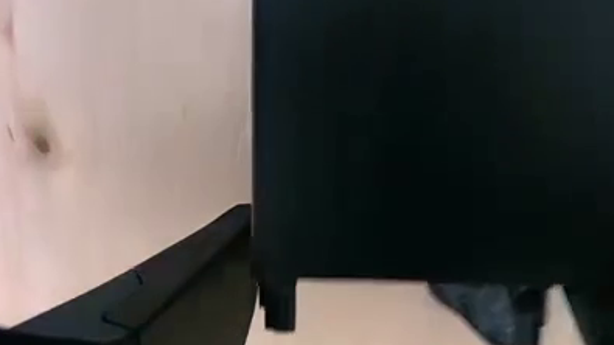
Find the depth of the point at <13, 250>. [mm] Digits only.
126
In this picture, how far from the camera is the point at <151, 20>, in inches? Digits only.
4.3
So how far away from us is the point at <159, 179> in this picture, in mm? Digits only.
119
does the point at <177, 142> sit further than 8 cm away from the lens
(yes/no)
Yes.
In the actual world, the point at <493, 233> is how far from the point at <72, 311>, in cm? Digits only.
5.6
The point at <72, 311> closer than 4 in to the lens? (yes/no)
Yes.
